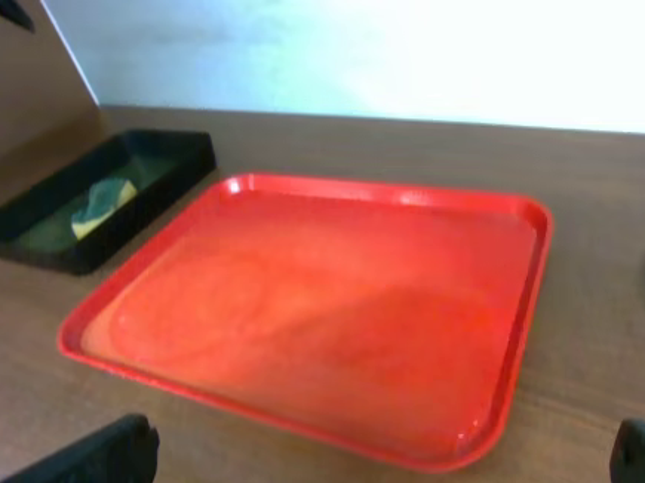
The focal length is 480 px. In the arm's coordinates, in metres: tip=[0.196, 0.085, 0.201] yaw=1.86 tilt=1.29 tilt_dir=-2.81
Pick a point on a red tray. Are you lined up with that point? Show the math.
Red tray: at (321, 304)
Where the gripper would land if lowered vertically: below the picture
Error right in the picture: about -0.092 m
Error up in the picture: about 0.259 m
Picture right, in the arm's axes = (cos(yaw), sin(yaw)) = (cos(1.86), sin(1.86)) = (-0.285, 0.958)
Picture up, in the arm's axes = (-sin(yaw), cos(yaw)) = (-0.958, -0.285)
Move = error right * picture right + error up * picture up = -0.092 * (-0.285, 0.958) + 0.259 * (-0.958, -0.285) = (-0.222, -0.162) m
New position = tip + move = (0.196, 0.085) + (-0.222, -0.162) = (-0.026, -0.077) m
Distance to move = sqrt((-0.222)^2 + (-0.162)^2) = 0.275 m
Lined up (within 0.02 m)? 0.275 >= 0.02, so no
